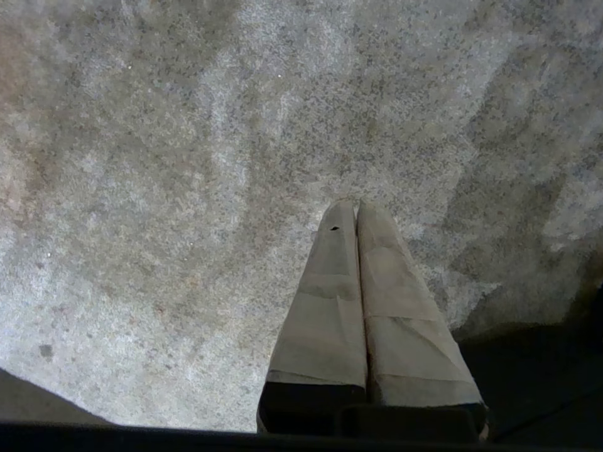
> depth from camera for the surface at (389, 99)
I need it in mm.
Approx. 391 millimeters.
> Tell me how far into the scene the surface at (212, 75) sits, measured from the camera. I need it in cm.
Approx. 39.8 centimeters.
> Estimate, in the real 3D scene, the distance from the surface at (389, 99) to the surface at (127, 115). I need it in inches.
Approx. 10.4 inches.
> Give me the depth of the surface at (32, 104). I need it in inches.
Approx. 16.8 inches.
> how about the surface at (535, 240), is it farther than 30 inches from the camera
No.
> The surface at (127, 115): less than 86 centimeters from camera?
Yes.
